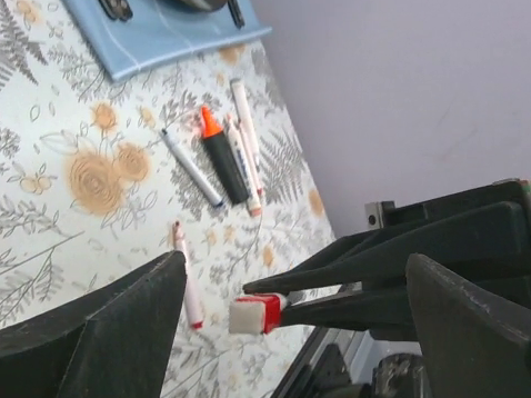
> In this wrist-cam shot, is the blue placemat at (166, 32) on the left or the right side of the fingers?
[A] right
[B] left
B
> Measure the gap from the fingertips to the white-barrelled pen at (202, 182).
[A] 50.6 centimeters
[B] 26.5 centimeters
B
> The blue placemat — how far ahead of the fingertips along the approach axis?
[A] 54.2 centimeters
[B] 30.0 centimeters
B
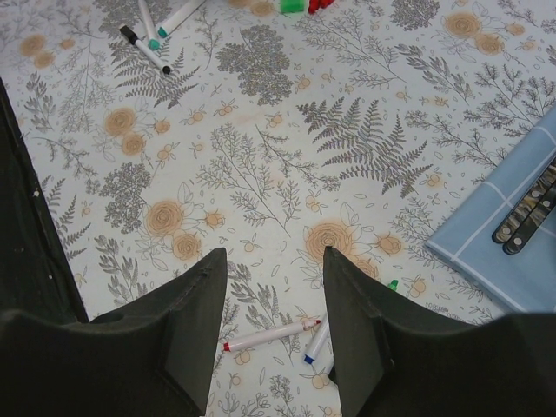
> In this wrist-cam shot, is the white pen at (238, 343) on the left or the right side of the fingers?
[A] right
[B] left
B
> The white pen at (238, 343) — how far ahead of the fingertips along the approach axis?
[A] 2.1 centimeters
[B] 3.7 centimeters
A
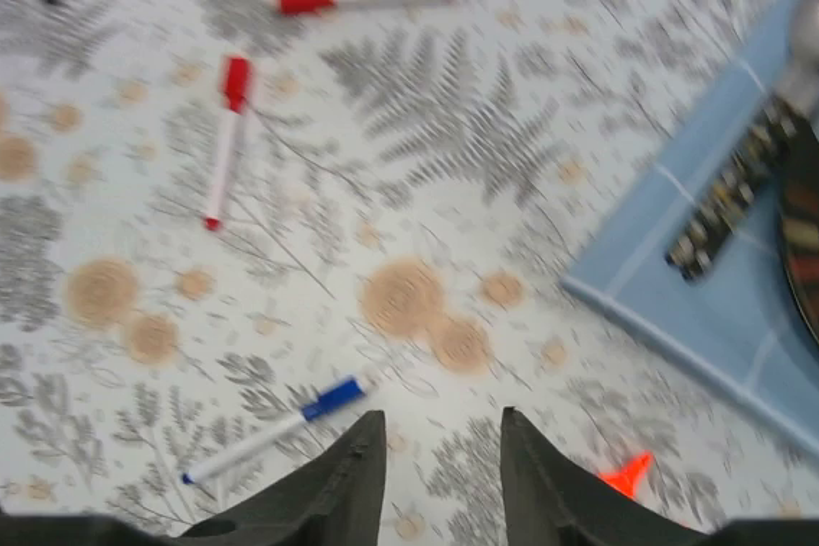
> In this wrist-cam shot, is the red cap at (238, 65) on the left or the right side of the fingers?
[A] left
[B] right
A
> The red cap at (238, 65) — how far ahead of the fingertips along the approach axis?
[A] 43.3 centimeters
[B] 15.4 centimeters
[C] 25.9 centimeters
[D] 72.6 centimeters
C
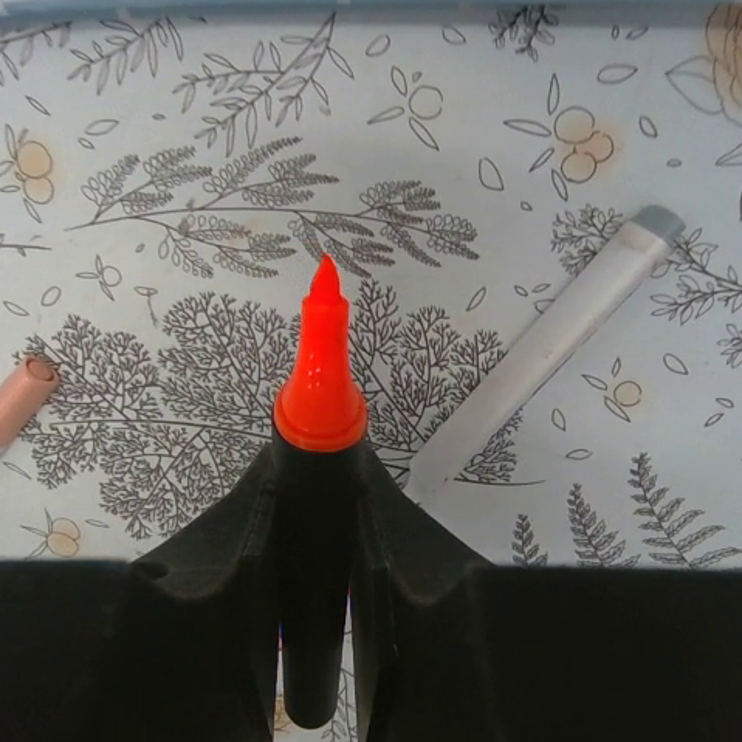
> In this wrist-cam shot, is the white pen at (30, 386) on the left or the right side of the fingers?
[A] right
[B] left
B
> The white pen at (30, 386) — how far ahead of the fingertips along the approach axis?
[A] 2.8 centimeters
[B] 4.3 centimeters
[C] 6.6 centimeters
A
